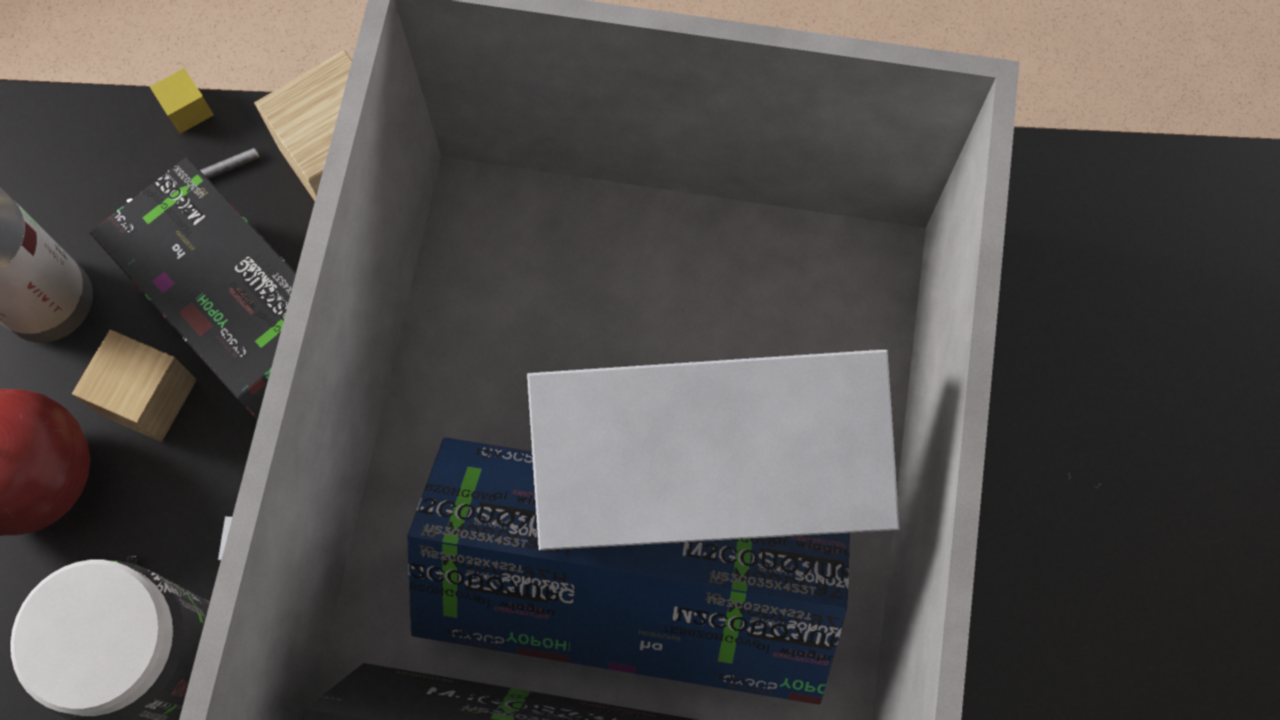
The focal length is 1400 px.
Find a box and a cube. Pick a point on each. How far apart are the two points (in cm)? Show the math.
Box: at (713, 450), depth ≈ 59.2 cm
Cube: at (135, 385), depth ≈ 72.5 cm
Offset across the image ≈ 29.4 cm
Depth offset = 72.5 - 59.2 = 13.3 cm
Straight-line distance = √(offset across the image² + depth offset²) = √(29.4² + 13.3²) = 32.3 cm
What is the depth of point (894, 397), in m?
0.759
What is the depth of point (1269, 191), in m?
0.800
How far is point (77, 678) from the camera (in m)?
0.575
